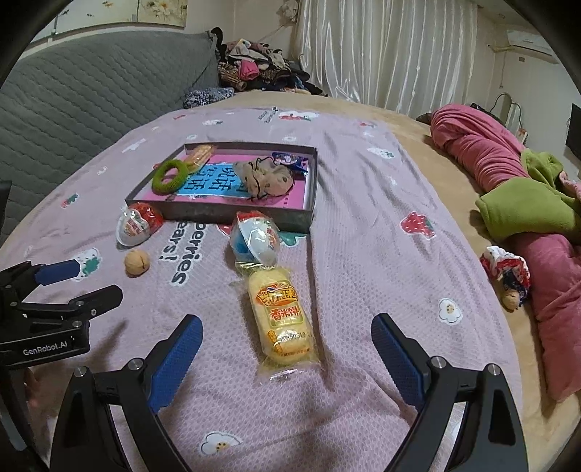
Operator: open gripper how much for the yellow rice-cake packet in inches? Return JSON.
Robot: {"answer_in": 1.6}
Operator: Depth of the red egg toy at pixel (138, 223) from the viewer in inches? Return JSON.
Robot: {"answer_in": 9.8}
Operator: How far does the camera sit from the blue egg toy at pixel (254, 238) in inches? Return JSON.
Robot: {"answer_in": 8.4}
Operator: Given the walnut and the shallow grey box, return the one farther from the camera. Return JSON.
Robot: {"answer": "shallow grey box"}
